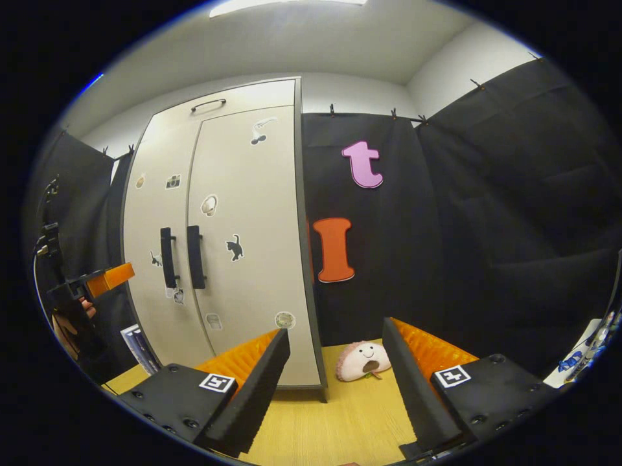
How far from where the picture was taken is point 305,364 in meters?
0.39

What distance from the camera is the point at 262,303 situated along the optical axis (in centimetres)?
39.8

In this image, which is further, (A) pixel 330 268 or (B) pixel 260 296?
(A) pixel 330 268

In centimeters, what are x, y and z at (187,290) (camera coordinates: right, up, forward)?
(-28.8, -14.6, 40.1)

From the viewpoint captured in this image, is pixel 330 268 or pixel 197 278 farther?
pixel 330 268

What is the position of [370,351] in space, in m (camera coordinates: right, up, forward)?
(0.210, -0.492, 0.621)

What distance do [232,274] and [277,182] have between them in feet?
0.77

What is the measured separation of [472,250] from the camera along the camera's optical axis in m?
0.76

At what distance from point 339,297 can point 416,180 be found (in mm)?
778

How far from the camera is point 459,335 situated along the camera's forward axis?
2.474 ft

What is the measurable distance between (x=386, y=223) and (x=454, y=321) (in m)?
0.71

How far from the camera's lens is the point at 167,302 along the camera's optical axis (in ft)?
1.30

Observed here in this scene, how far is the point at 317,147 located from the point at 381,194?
1.344 feet

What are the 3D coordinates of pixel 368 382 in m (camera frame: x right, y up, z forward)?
(0.189, -0.604, 0.535)

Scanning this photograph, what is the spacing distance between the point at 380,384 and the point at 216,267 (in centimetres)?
68.1

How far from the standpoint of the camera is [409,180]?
95.5cm

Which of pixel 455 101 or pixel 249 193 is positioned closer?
pixel 249 193

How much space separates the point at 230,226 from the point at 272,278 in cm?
15.0

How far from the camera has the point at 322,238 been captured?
3.015 ft

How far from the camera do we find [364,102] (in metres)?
1.37

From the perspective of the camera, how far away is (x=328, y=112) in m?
0.98
